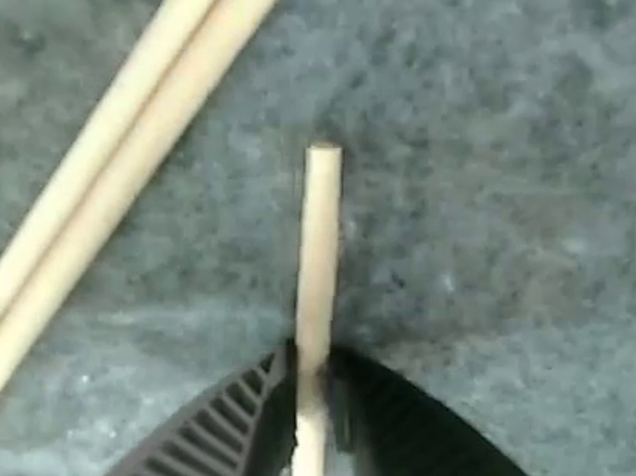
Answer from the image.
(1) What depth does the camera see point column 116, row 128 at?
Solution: 9.9 centimeters.
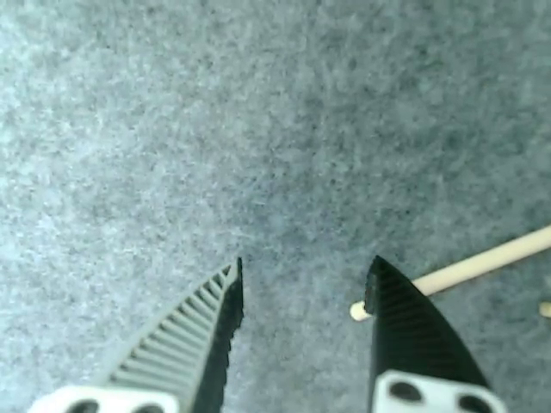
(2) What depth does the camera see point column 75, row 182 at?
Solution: 12.5 centimeters.
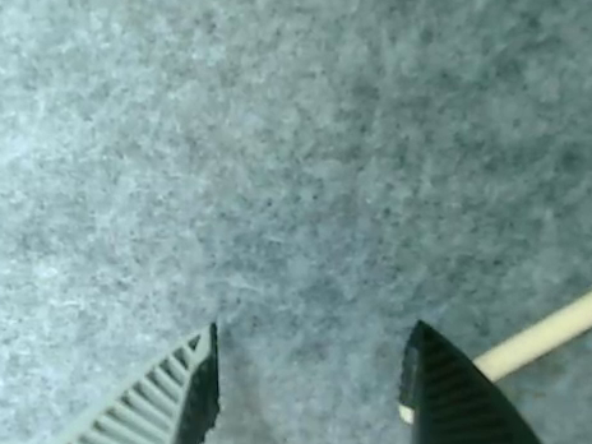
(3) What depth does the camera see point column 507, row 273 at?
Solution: 12.2 centimeters.
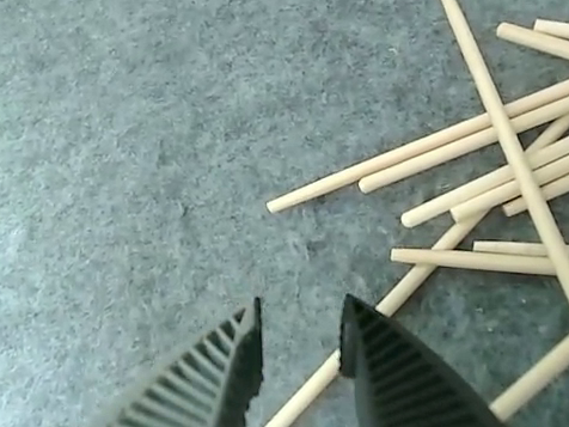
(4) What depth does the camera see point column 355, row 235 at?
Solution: 19.9 centimeters.
